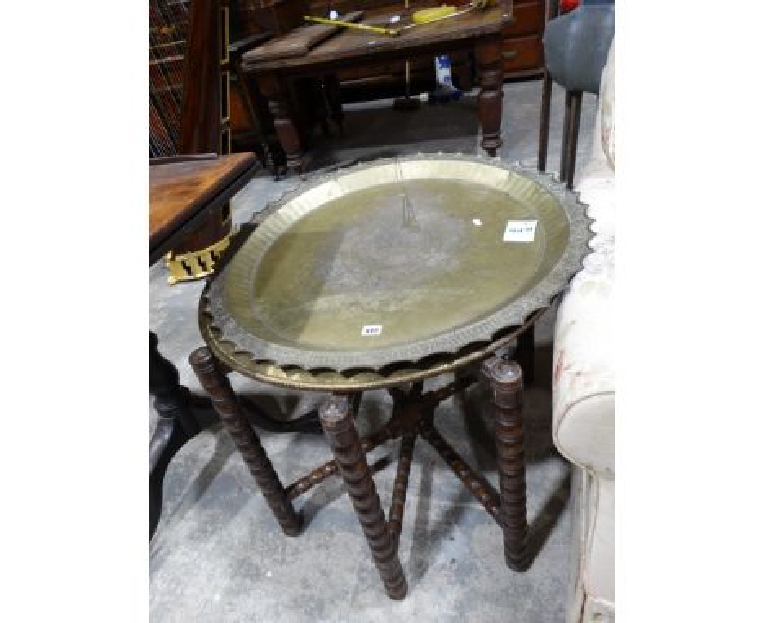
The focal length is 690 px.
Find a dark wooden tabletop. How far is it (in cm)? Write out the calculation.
Location: (389, 44)
Edge pixels: (242, 67), (510, 18)
Span in pixels = √((510 − 242)² + (67 − 18)²) = 272 px
Actual span ≈ 91.9 cm
Depth = focal length × actual span ÷ span in pixels = 690 × 91.9 ÷ 272 = 233.1 cm
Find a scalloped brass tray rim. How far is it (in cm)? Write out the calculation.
Location: (425, 346)
Edge pixels: (213, 340), (591, 235)
Span in pixels = √((591 − 213)² + (340 − 235)²) = 392 px
Actual span ≈ 53.5 cm
Depth = focal length × actual span ÷ span in pixels = 690 × 53.5 ÷ 392 = 94.2 cm
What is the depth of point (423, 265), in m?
1.067
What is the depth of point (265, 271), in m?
1.156
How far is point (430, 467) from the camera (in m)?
1.430
